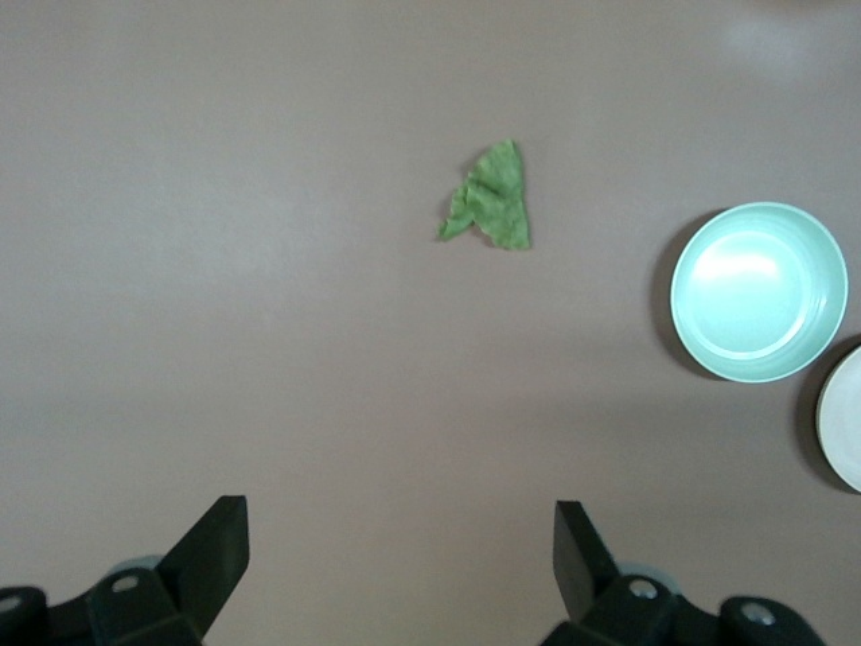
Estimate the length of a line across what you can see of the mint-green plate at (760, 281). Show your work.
True size ≈ 19.8 cm
Edge pixels: (758, 203), (758, 381)
Size in the image = 381 − 203 = 178 px
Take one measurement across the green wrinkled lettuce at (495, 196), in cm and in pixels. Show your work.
True size ≈ 7.7 cm
Edge pixels: (451, 201), (522, 194)
Size in the image = √((522 − 451)² + (201 − 194)²) = 71 px
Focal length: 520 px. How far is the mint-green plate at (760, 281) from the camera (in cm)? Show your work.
Distance = focal length × true size / size in the image = 520 × 19.8 / 178 = 57.8 cm
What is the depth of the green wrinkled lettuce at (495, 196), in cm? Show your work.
Distance = focal length × true size / size in the image = 520 × 7.7 / 71 = 56.4 cm
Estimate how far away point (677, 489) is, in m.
0.617
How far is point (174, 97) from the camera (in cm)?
56.2
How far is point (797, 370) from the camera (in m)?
0.606
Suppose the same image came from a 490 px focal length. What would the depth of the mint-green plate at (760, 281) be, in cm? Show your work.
Distance = focal length × true size / size in the image = 490 × 19.8 / 178 = 54.5 cm
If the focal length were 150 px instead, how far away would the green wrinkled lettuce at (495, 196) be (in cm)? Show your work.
Distance = focal length × true size / size in the image = 150 × 7.7 / 71 = 16.3 cm
